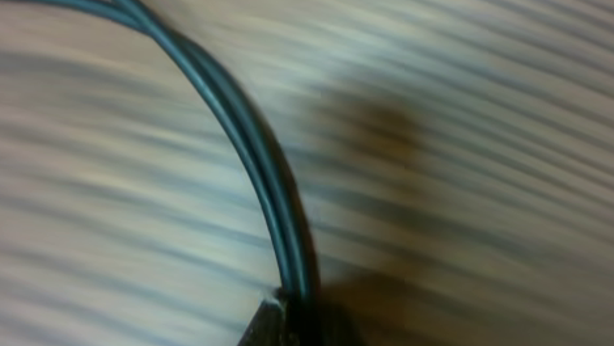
Between the surface at [127, 334] and the surface at [584, 300], the distance is eleven centimetres.
The estimated distance from the surface at [122, 12] to the surface at [601, 333] is thirteen centimetres.
The surface at [601, 333] appears at a camera distance of nine centimetres.
